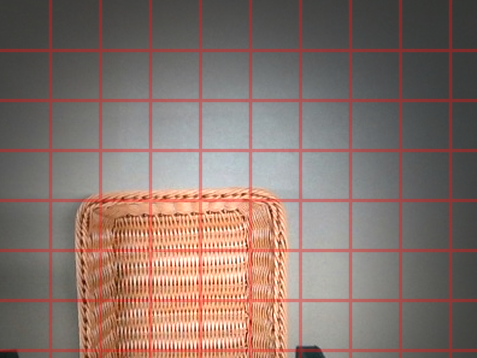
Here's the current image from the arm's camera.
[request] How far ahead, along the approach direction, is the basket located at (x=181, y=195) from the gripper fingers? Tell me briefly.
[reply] 37.5 centimeters from the fingertips.
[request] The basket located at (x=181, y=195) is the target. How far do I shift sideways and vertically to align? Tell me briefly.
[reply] Needs 0.5 centimeters right and 0.6 centimeters up to point at the basket located at (x=181, y=195).
